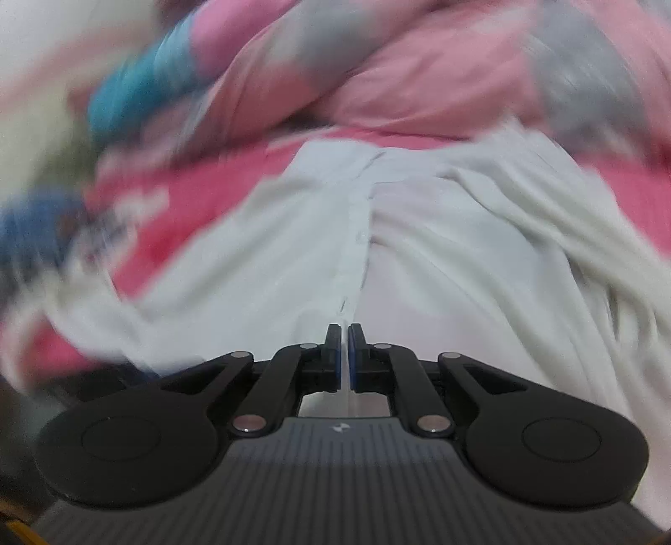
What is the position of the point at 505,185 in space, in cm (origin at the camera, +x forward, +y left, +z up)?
(23.4, -14.1, 6.2)

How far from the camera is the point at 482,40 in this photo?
0.309 meters

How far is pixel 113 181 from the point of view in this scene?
59.3 cm

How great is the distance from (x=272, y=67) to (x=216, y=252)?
0.299m

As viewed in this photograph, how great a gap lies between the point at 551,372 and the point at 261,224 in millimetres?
272

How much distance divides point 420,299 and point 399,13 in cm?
43.0

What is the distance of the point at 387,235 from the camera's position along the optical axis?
25.6cm

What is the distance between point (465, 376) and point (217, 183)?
450 mm

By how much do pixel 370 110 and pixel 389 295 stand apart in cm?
29.1

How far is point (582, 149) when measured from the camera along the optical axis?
24.6cm

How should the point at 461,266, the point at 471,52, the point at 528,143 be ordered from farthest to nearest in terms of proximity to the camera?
1. the point at 471,52
2. the point at 528,143
3. the point at 461,266

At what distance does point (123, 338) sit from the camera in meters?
0.234

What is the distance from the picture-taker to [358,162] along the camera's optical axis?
343 millimetres

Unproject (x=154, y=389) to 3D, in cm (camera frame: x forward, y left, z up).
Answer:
(6.2, 4.5, -3.2)

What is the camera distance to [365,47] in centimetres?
38.5

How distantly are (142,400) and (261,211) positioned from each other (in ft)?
0.883

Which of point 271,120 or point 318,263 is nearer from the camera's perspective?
point 318,263

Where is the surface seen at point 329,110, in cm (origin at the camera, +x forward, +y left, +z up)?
(44.7, 1.5, 23.0)

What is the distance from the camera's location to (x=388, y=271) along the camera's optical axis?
23.2 centimetres

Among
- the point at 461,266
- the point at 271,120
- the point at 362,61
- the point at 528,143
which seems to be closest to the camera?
the point at 461,266

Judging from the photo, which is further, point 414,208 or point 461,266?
point 414,208

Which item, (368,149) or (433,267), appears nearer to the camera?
(433,267)

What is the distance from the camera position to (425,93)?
0.338 meters
